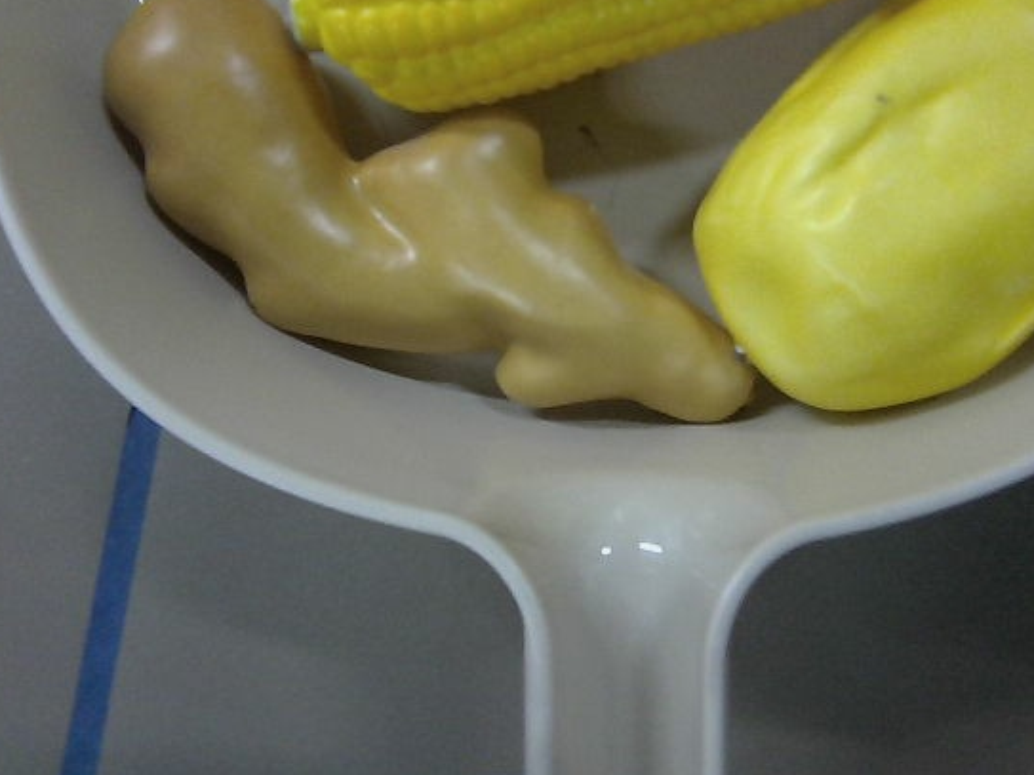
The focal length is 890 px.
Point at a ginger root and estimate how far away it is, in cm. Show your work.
Location: (435, 246)
Opposite edges: (105, 79), (750, 395)
Span in the image = √((750 − 105)² + (395 − 79)²) = 718 px
True span ≈ 13.1 cm
Depth = focal length × true span / span in the image = 890 × 13.1 / 718 = 16.2 cm
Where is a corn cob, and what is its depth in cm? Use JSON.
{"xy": [457, 0], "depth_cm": 14.2}
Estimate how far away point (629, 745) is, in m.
0.131
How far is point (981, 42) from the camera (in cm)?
13.4
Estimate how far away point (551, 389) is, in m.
0.164
